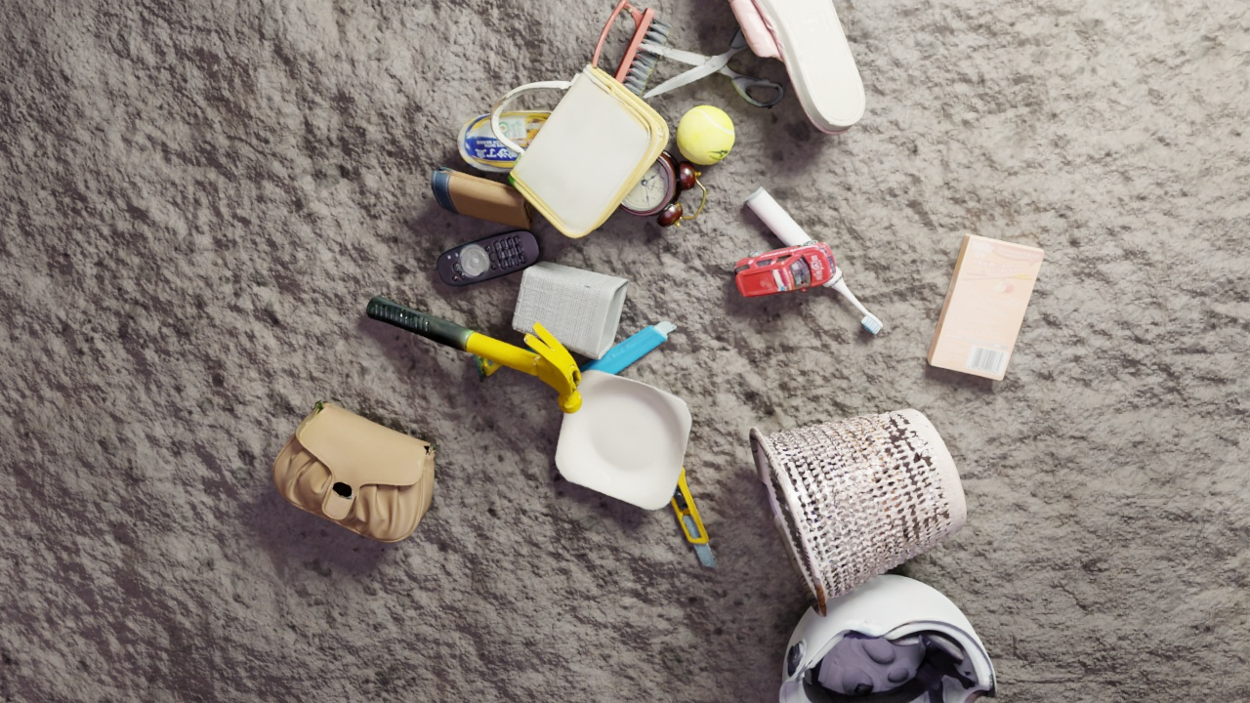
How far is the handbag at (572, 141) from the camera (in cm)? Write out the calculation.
Opposite edges: (504, 94), (622, 200)
True span across the line of sight: about 17.6 cm
Span in the image = sqrt((622 - 504)^2 + (200 - 94)^2) = 159 px
Focal length: about 900 px
Depth = focal length * true span / span in the image = 900 * 17.6 / 159 = 99.6 cm
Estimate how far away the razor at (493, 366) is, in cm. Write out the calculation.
Opposite edges: (474, 361), (569, 355)
True span across the line of sight: about 12.1 cm
Span in the image = sqrt((569 - 474)^2 + (361 - 355)^2) = 95 px
Depth = focal length * true span / span in the image = 900 * 12.1 / 95 = 114.6 cm
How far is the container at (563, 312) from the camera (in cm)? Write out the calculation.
Opposite edges: (517, 298), (619, 321)
True span across the line of sight: about 12.6 cm
Span in the image = sqrt((619 - 517)^2 + (321 - 298)^2) = 105 px
Depth = focal length * true span / span in the image = 900 * 12.6 / 105 = 108.0 cm
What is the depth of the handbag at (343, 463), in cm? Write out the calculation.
Opposite edges: (284, 445), (430, 504)
True span across the line of sight: about 20.7 cm
Span in the image = sqrt((430 - 284)^2 + (504 - 445)^2) = 157 px
Depth = focal length * true span / span in the image = 900 * 20.7 / 157 = 118.7 cm
